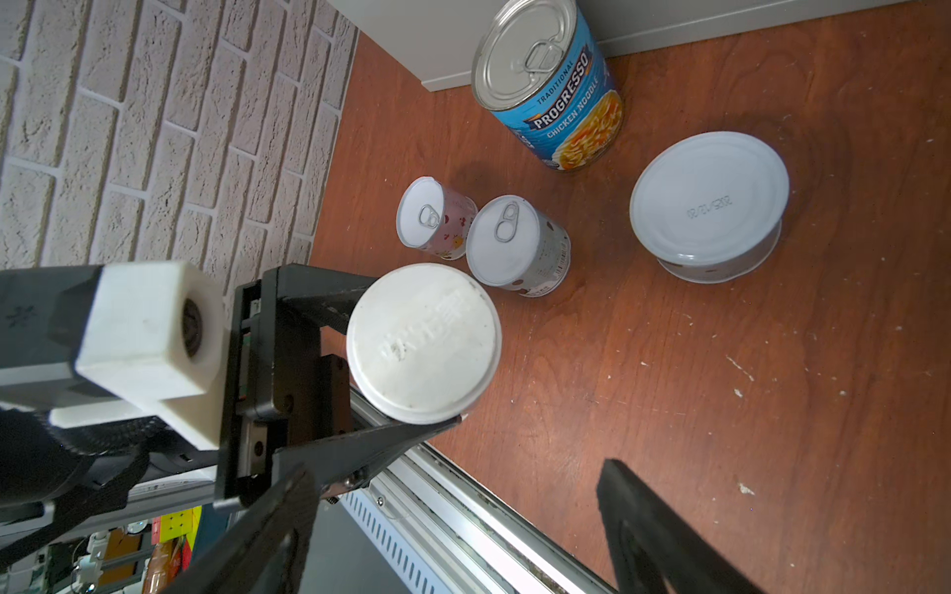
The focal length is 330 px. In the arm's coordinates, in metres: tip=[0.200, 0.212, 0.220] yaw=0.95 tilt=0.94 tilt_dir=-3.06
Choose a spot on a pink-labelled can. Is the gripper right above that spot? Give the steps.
Pink-labelled can: pixel (434, 213)
Going straight down, the gripper lands at: (638, 403)
Gap right in the picture ≈ -0.164 m
Gap up in the picture ≈ 0.174 m
Picture right, in the arm's axes = (cos(yaw), sin(yaw)) = (cos(0.95), sin(0.95)) = (0.582, 0.813)
Picture up, in the arm's axes = (-sin(yaw), cos(yaw)) = (-0.813, 0.582)
Move = gap right × picture right + gap up × picture up = -0.164 × (0.582, 0.813) + 0.174 × (-0.813, 0.582) = (-0.237, -0.032) m
Goal = tip + move = (0.200, 0.212) + (-0.237, -0.032) = (-0.037, 0.180) m
Distance to move = √((-0.237)² + (-0.032)²) = 0.239 m
Lined up (within 0.02 m)? 0.239 ≥ 0.02, so no
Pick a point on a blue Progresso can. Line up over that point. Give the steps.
Blue Progresso can: pixel (543, 81)
Going straight down, the gripper lands at: (638, 403)
Gap right in the picture ≈ -0.013 m
Gap up in the picture ≈ 0.204 m
Picture right, in the arm's axes = (cos(yaw), sin(yaw)) = (cos(0.95), sin(0.95)) = (0.582, 0.813)
Picture up, in the arm's axes = (-sin(yaw), cos(yaw)) = (-0.813, 0.582)
Move = gap right × picture right + gap up × picture up = -0.013 × (0.582, 0.813) + 0.204 × (-0.813, 0.582) = (-0.173, 0.108) m
Goal = tip + move = (0.200, 0.212) + (-0.173, 0.108) = (0.027, 0.320) m
Distance to move = √((-0.173)² + 0.108²) = 0.204 m
Already lined up (within 0.02 m)? 0.204 ≥ 0.02, so no
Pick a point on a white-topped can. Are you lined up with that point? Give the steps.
White-topped can: pixel (520, 246)
Going straight down, the gripper lands at: (638, 403)
Gap right in the picture ≈ -0.063 m
Gap up in the picture ≈ 0.117 m
Picture right, in the arm's axes = (cos(yaw), sin(yaw)) = (cos(0.95), sin(0.95)) = (0.582, 0.813)
Picture up, in the arm's axes = (-sin(yaw), cos(yaw)) = (-0.813, 0.582)
Move = gap right × picture right + gap up × picture up = -0.063 × (0.582, 0.813) + 0.117 × (-0.813, 0.582) = (-0.132, 0.017) m
Goal = tip + move = (0.200, 0.212) + (-0.132, 0.017) = (0.068, 0.229) m
Distance to move = √((-0.132)² + 0.017²) = 0.133 m
Lined up (within 0.02 m)? 0.133 ≥ 0.02, so no
